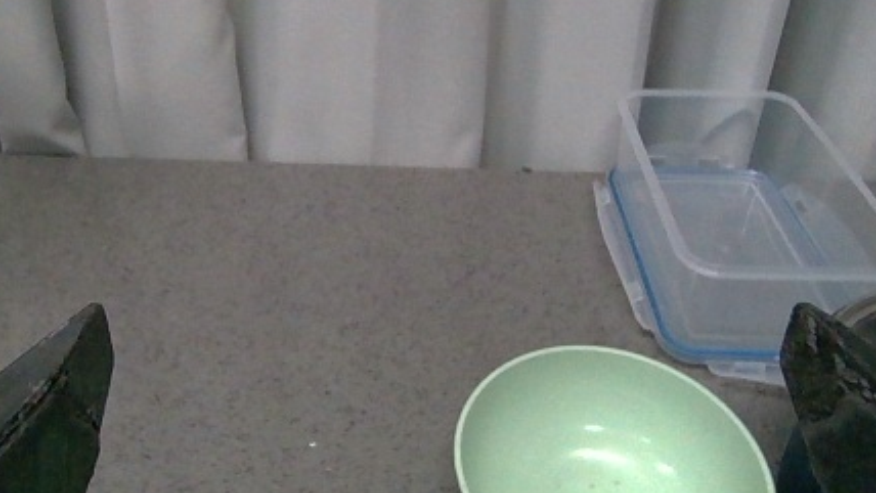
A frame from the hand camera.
Where's the green bowl at pixel (x=617, y=477) relative to the claw, left or right?
right
Where is the green bowl at pixel (x=617, y=477) vertically relative to where my hand is pointing, in the wrist camera image? [cm] Leave out the unit. Use signs: + is up.
-27.8
how much further forward from the fingertips to the green bowl at pixel (x=617, y=477)
[cm] Leave out the unit.
19.2
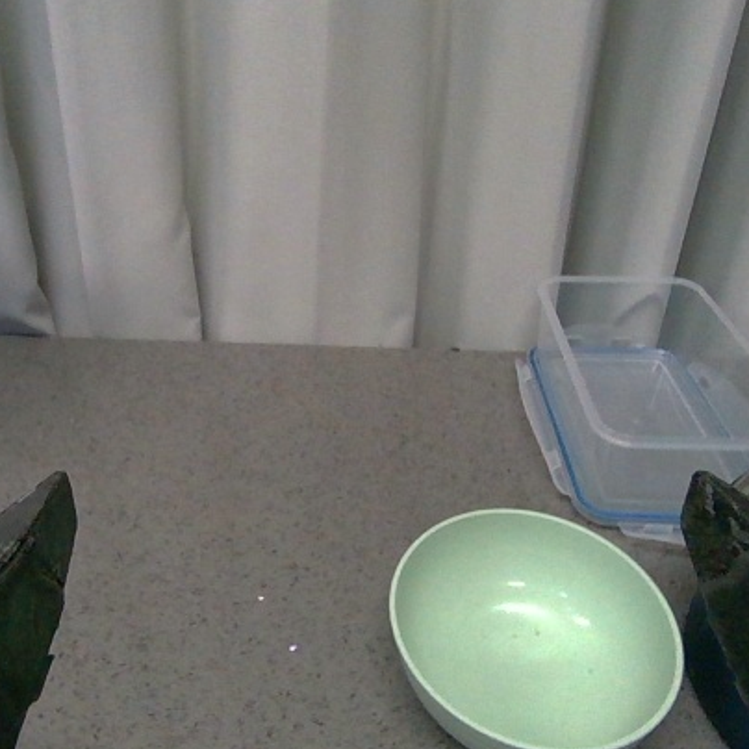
Where's the green bowl at pixel (x=536, y=623) relative to the claw, left or right?
right
Where is the green bowl at pixel (x=536, y=623) vertically relative to where my hand is pointing, in the wrist camera image? [cm] Leave out the unit. Count up as positive.
-27.8
how much further forward from the fingertips to the green bowl at pixel (x=536, y=623)
[cm] Leave out the unit.
19.5
